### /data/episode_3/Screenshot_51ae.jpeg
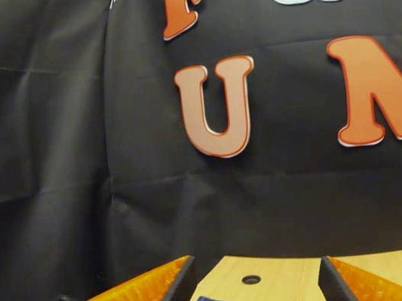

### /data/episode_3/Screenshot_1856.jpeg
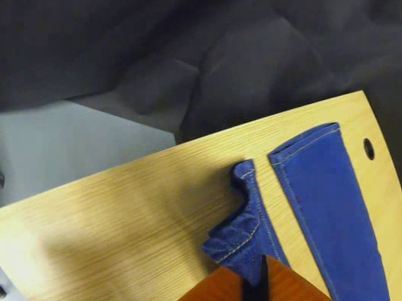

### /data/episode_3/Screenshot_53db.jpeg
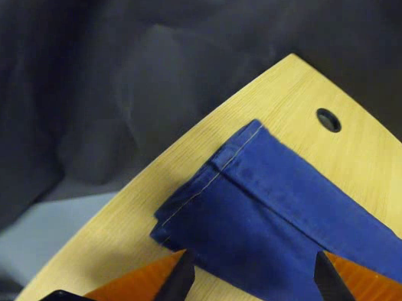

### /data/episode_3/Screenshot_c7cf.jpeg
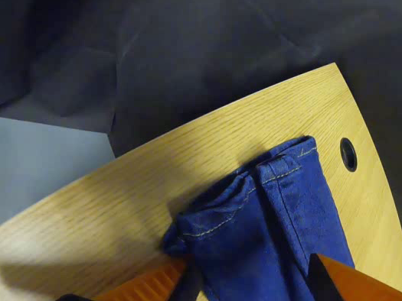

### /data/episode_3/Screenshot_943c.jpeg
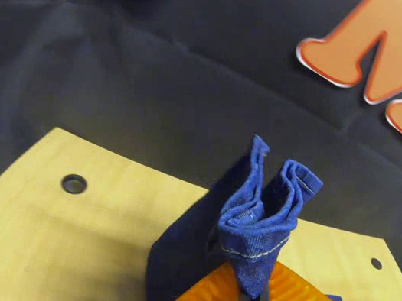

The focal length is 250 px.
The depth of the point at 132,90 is 45.9 centimeters.
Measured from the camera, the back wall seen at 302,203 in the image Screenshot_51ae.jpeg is 68.5 centimeters away.
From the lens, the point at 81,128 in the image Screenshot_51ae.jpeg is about 82.1 centimeters away.
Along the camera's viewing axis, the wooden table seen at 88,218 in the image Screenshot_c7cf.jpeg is 12.7 centimeters out.
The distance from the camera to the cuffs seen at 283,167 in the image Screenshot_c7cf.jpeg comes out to 19.5 centimeters.
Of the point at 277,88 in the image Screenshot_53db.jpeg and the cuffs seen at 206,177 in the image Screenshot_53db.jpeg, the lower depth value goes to the cuffs seen at 206,177 in the image Screenshot_53db.jpeg.
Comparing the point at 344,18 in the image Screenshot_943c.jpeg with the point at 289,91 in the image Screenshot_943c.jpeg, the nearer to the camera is the point at 344,18 in the image Screenshot_943c.jpeg.
